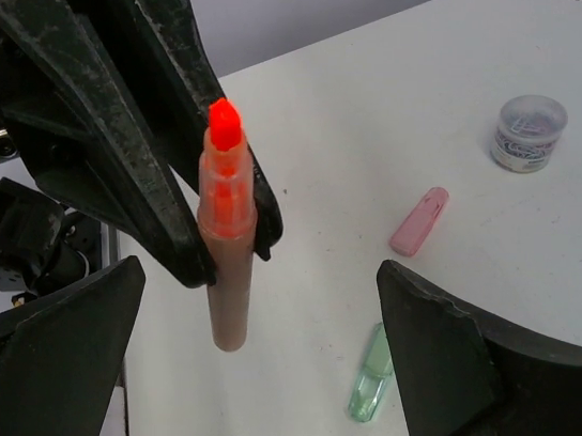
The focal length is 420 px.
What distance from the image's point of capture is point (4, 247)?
34.8 centimetres

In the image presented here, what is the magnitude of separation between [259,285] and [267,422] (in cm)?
12.9

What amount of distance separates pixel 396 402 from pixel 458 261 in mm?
144

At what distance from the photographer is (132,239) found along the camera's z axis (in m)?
0.495

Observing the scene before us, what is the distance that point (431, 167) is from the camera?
1.528ft

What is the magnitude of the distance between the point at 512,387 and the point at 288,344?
0.333 m

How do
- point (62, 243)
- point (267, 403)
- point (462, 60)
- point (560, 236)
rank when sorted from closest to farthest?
point (267, 403) < point (560, 236) < point (62, 243) < point (462, 60)

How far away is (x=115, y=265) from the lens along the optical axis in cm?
13.1

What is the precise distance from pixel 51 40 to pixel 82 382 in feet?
0.267

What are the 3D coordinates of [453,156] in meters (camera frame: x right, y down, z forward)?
(0.179, -0.068, 0.468)

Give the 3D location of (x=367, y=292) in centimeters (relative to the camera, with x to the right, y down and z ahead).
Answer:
(7.3, 7.1, 40.1)

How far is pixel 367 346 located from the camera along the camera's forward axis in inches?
14.68

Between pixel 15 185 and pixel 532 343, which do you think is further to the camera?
pixel 15 185

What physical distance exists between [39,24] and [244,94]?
537mm

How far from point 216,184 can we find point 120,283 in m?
0.082

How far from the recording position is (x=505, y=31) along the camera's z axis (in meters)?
0.561

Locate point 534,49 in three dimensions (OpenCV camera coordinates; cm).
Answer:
(30.5, -21.2, 53.3)

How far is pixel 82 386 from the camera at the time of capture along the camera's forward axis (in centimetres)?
10.5

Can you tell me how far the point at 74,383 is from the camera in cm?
10.0

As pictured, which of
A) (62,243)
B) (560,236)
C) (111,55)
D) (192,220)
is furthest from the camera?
(62,243)

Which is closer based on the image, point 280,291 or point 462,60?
point 280,291

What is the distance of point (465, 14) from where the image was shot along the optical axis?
0.598 metres

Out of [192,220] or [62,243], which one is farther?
[62,243]
